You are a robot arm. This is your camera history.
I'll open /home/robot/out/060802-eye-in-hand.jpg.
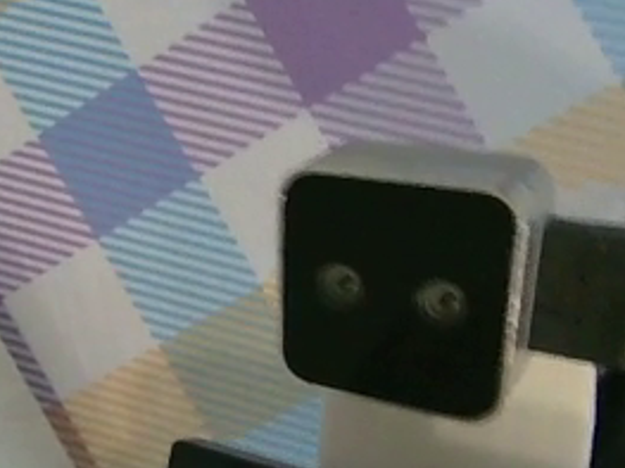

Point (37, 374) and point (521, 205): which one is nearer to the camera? point (521, 205)
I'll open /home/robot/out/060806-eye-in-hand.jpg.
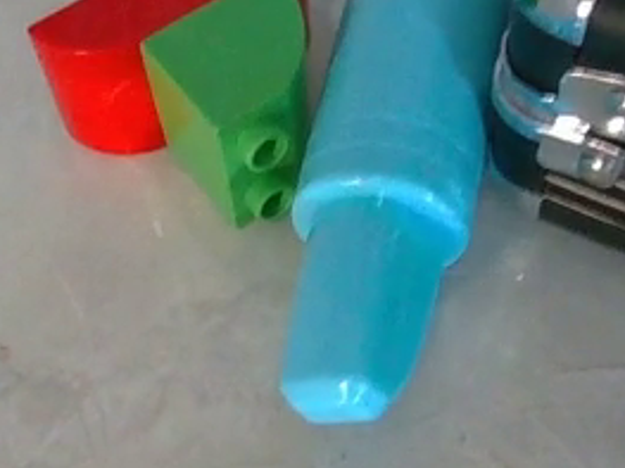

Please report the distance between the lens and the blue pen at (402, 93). 170 mm
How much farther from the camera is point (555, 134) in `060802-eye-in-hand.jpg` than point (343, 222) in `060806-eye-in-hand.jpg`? 481 mm
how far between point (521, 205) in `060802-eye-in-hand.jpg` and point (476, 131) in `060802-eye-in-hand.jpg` 505 mm
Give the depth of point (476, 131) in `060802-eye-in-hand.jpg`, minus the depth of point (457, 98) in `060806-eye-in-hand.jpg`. 476 mm
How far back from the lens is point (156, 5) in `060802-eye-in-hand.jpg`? 661 mm
